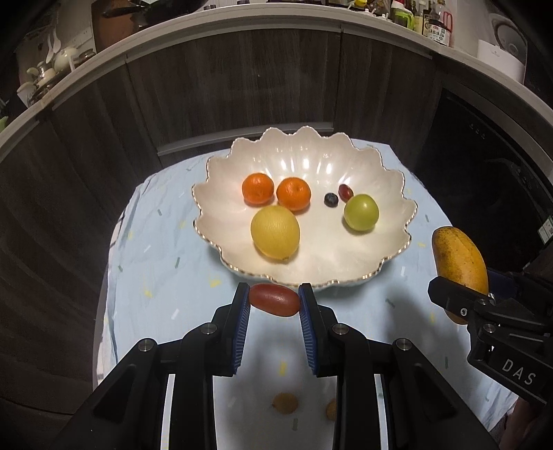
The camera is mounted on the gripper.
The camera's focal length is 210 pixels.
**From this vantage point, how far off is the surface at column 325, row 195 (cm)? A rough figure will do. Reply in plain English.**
I'd say 30 centimeters.

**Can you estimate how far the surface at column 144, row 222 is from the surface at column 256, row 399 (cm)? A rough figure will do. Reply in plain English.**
Roughly 30 centimeters in a straight line.

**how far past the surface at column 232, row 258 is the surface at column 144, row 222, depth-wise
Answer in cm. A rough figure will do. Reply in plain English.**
The gap is 9 centimeters.

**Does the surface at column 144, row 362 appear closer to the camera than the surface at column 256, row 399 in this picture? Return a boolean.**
True

